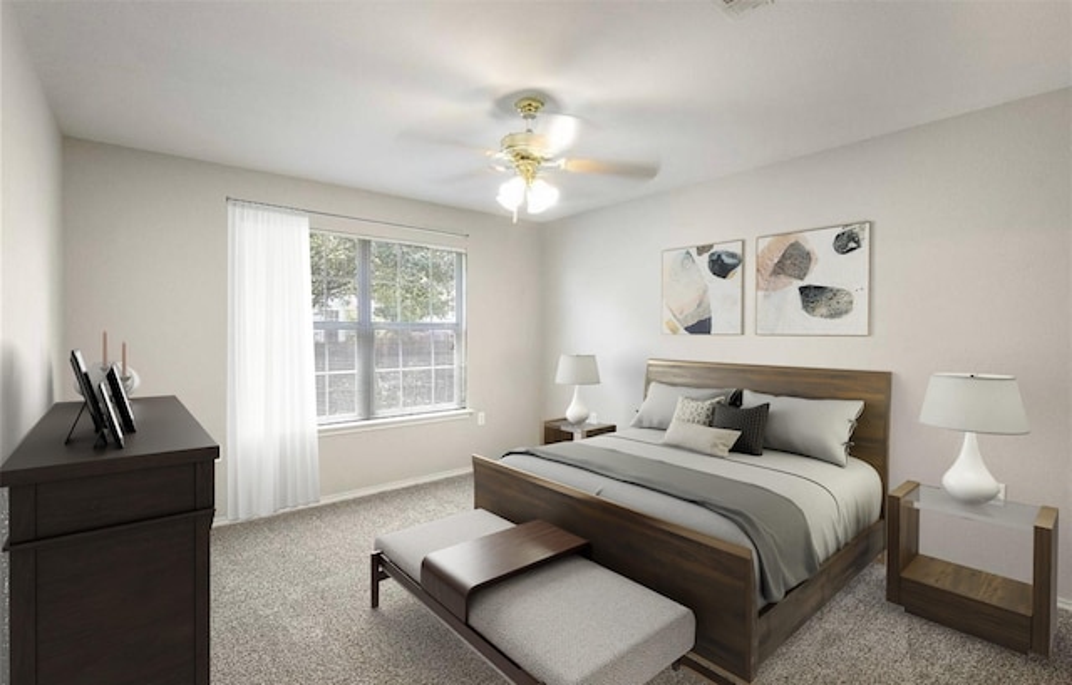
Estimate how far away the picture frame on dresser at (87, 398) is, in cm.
142.5
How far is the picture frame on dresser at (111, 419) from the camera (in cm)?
137.1
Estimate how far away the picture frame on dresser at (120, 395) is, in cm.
157.7
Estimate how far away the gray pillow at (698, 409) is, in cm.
343.8
